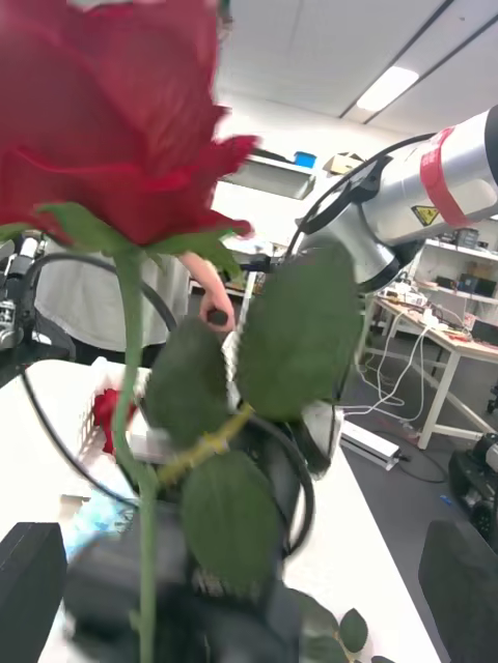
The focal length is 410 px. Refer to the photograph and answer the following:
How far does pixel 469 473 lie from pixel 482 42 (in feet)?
9.927

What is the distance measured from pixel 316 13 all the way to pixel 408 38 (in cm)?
72.7

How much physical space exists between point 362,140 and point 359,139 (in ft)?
0.127

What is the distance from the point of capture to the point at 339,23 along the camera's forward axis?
3117 millimetres

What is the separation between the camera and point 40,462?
2.093 ft

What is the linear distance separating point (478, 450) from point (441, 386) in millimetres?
456

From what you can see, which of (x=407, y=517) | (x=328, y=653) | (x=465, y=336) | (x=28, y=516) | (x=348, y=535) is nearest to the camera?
(x=328, y=653)

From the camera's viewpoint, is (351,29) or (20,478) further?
(351,29)

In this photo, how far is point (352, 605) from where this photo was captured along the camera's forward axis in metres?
0.510

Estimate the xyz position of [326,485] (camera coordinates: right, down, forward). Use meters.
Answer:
(0.147, 0.285, 0.750)

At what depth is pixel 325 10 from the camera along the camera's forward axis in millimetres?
3005

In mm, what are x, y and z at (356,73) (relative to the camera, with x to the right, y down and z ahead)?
(1030, -2438, 3784)

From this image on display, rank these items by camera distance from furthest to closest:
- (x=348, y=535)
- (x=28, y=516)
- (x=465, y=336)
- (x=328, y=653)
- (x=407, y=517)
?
(x=465, y=336), (x=407, y=517), (x=348, y=535), (x=28, y=516), (x=328, y=653)

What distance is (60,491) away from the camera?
0.586 meters

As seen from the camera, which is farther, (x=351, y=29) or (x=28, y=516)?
(x=351, y=29)

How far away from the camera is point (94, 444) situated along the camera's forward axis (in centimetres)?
70.3

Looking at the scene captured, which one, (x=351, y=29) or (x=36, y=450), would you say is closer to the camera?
(x=36, y=450)

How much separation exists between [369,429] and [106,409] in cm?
230.2

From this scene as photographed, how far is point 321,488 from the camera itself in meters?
0.736

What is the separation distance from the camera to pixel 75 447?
64.5 cm

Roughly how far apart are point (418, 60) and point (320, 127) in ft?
5.224

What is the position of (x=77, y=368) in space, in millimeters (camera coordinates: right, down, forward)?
(-412, 89, 988)

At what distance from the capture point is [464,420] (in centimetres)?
302.2
